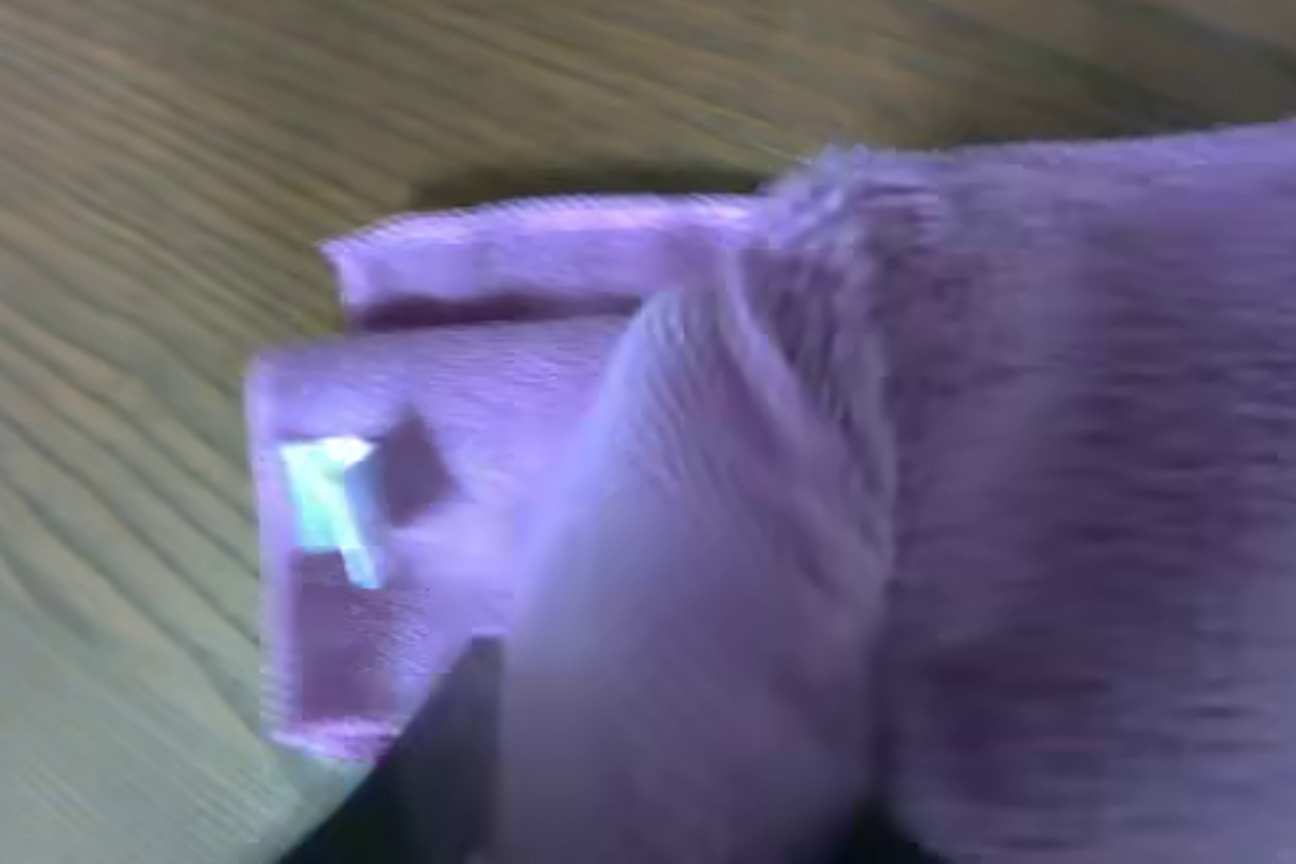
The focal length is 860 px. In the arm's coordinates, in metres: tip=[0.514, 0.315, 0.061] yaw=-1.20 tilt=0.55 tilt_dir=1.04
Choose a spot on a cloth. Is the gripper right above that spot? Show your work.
Cloth: pixel (997, 414)
Spot straight below the gripper: (589, 698)
Offset right in the picture ≈ 0.044 m
Offset up in the picture ≈ 0.030 m
Picture right, in the arm's axes = (cos(yaw), sin(yaw)) = (cos(-1.20), sin(-1.20)) = (0.362, -0.932)
Picture up, in the arm's axes = (-sin(yaw), cos(yaw)) = (0.932, 0.362)
Move = offset right * picture right + offset up * picture up = 0.044 * (0.362, -0.932) + 0.030 * (0.932, 0.362) = (0.044, -0.030) m
Goal = tip + move = (0.514, 0.315) + (0.044, -0.030) = (0.558, 0.285) m
Length of the move = sqrt(0.044^2 + (-0.030)^2) = 0.053 m
Lined up (within 0.02 m)? 0.053 >= 0.02, so no
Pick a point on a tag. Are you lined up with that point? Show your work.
Tag: pixel (329, 499)
Spot straight below the gripper: (589, 698)
Offset right in the picture ≈ -0.061 m
Offset up in the picture ≈ 0.013 m
Picture right, in the arm's axes = (cos(yaw), sin(yaw)) = (cos(-1.20), sin(-1.20)) = (0.362, -0.932)
Picture up, in the arm's axes = (-sin(yaw), cos(yaw)) = (0.932, 0.362)
Move = offset right * picture right + offset up * picture up = -0.061 * (0.362, -0.932) + 0.013 * (0.932, 0.362) = (-0.010, 0.062) m
Goal = tip + move = (0.514, 0.315) + (-0.010, 0.062) = (0.504, 0.377) m
Length of the move = sqrt((-0.010)^2 + 0.062^2) = 0.063 m
Lined up (within 0.02 m)? 0.063 >= 0.02, so no
